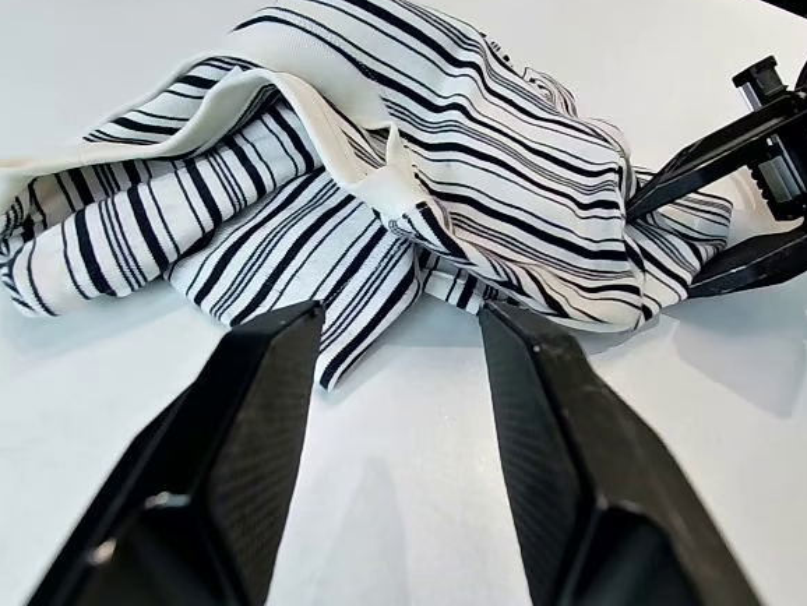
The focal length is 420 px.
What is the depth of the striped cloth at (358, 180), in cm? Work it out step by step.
True size: about 25.4 cm
Opposite edges: (109, 119), (700, 265)
Size in pixels = sqrt((700 - 109)^2 + (265 - 119)^2) = 609 px
Depth = focal length * true size / size in pixels = 420 * 25.4 / 609 = 17.5 cm
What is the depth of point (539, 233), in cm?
18.2
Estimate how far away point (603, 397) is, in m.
0.062
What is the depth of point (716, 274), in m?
0.179
